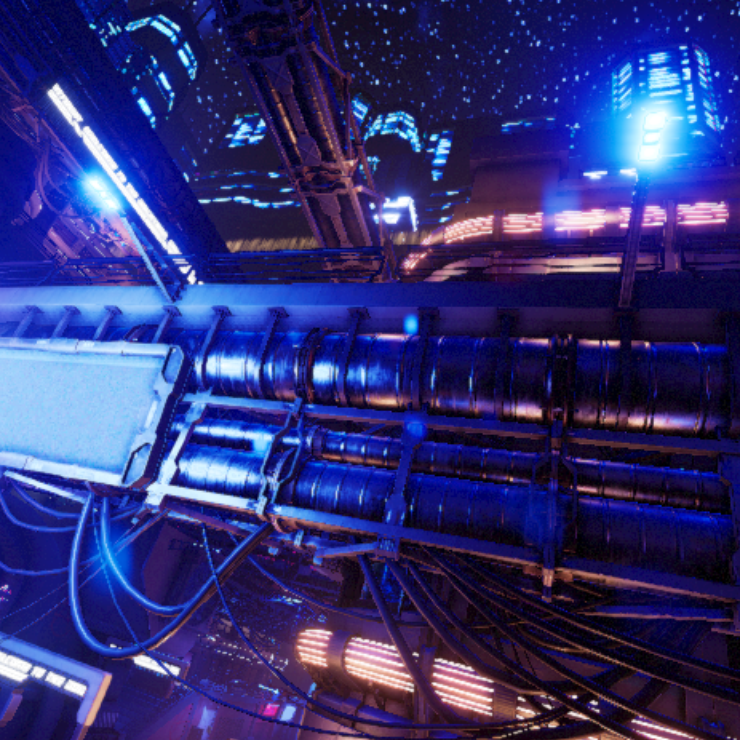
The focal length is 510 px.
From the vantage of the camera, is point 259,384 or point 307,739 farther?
point 307,739

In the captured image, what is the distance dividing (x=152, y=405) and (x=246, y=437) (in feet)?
7.57

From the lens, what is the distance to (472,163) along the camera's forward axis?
23289mm

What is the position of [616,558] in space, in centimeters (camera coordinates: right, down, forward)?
(373, 288, 794)

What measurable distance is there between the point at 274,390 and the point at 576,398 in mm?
6042

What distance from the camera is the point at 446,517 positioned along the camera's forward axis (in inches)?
349

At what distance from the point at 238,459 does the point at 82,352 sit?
4736 mm

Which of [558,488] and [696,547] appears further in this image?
[558,488]

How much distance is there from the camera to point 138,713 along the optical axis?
130 ft

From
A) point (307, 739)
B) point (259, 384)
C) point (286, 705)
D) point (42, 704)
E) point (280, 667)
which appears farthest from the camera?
point (280, 667)

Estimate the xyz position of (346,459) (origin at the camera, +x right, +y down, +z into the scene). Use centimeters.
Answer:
(-54, 194, 1101)

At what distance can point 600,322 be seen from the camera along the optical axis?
9.59 metres

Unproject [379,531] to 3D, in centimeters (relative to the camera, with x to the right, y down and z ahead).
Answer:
(15, 275, 867)

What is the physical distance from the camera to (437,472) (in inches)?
408

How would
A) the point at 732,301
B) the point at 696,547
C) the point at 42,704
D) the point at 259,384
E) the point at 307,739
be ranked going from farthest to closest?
1. the point at 42,704
2. the point at 307,739
3. the point at 259,384
4. the point at 732,301
5. the point at 696,547

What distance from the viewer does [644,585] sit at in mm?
7414

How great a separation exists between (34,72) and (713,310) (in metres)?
49.2

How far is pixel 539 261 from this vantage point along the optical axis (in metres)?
16.8

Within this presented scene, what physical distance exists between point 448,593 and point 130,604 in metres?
23.4

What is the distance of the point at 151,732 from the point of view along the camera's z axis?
37804 millimetres

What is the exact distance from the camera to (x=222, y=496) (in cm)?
984

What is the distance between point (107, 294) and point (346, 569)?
10.9 m

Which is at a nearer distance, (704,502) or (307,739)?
(704,502)
